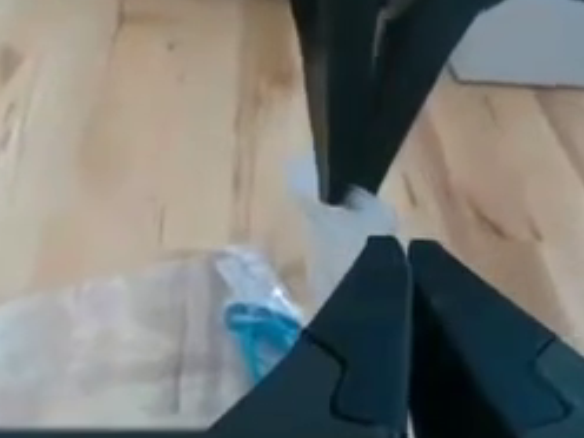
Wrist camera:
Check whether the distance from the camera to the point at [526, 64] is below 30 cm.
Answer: no
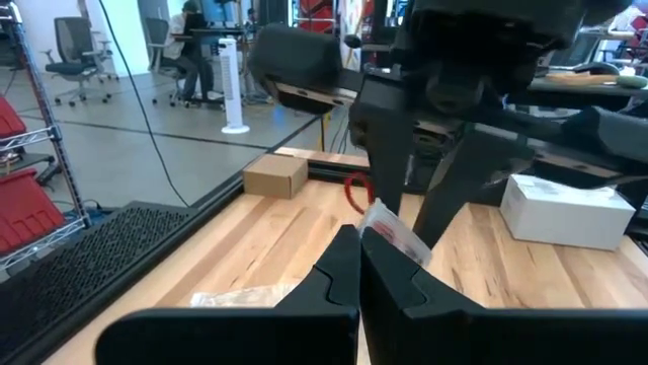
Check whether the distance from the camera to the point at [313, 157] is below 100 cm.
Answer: yes
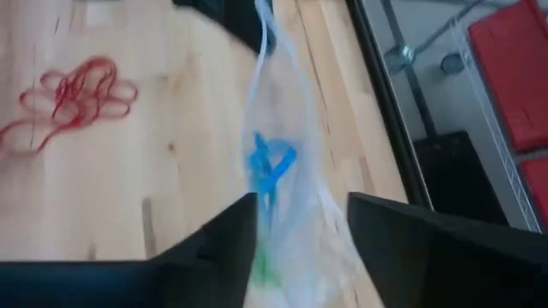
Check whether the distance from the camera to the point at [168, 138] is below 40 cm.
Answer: yes
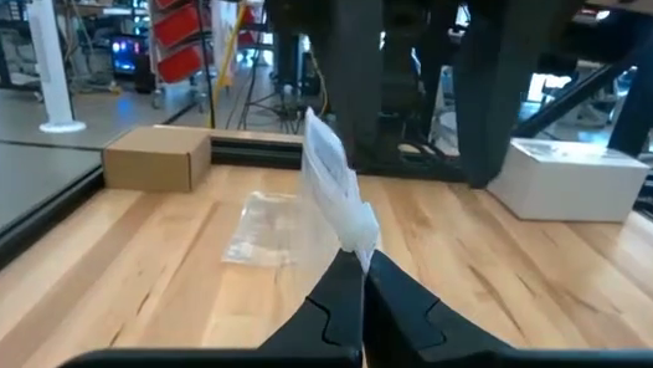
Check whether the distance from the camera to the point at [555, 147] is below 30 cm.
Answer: no
